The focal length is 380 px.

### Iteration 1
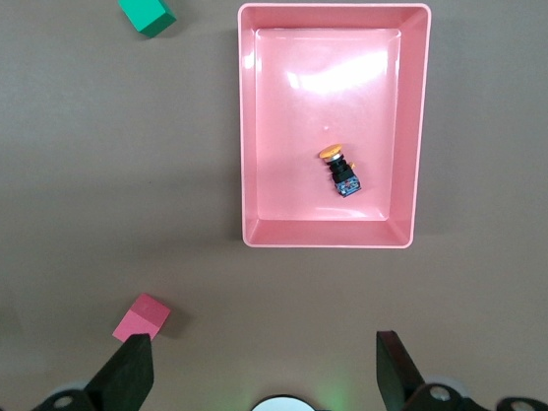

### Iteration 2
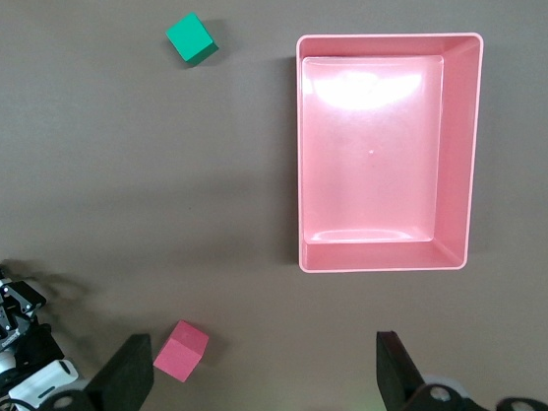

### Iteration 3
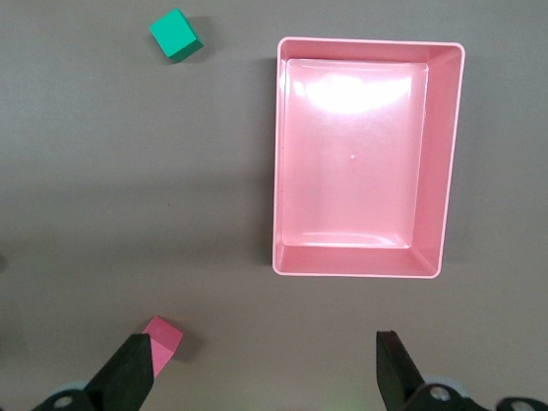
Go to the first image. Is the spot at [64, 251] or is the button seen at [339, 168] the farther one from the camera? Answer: The spot at [64, 251] is more distant.
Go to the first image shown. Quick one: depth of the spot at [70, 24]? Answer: Roughly 0.578m from the viewpoint.
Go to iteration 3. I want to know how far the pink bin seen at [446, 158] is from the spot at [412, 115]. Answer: It's about 0.101m.
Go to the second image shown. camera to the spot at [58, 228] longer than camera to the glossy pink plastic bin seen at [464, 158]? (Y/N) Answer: Y.
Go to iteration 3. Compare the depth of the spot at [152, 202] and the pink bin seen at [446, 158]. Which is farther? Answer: The spot at [152, 202], it's more distant.
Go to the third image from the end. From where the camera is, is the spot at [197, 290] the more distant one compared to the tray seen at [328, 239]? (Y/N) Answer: Y.
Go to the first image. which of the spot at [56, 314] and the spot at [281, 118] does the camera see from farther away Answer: Looks like the spot at [56, 314].
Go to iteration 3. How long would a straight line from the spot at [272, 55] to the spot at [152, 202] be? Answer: 0.303m or so.
